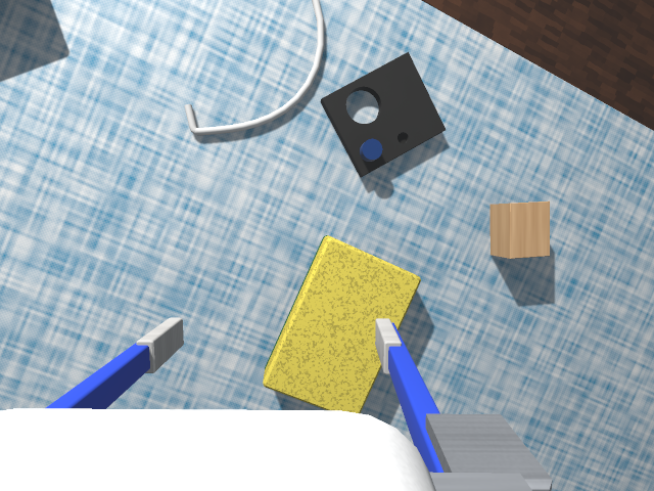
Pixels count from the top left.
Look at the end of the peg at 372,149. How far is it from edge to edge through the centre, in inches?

Approximately 0.6 in.

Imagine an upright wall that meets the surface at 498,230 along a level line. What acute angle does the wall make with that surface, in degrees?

Approximately 0°.

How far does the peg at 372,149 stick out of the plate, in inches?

Approximately 0.4 in.

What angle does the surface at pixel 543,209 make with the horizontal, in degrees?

Approximately 0°.

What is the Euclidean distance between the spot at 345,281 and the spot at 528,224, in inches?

Approximately 5.3 in.

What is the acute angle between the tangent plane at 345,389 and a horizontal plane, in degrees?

Approximately 0°.

